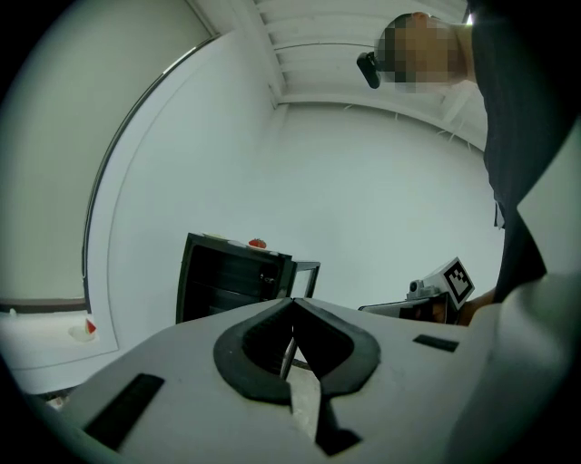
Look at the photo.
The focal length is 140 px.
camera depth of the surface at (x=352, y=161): 44 in
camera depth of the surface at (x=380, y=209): 40 in
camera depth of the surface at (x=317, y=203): 44 in
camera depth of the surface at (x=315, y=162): 47 in
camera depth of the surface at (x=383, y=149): 43 in
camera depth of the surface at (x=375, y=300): 36 in
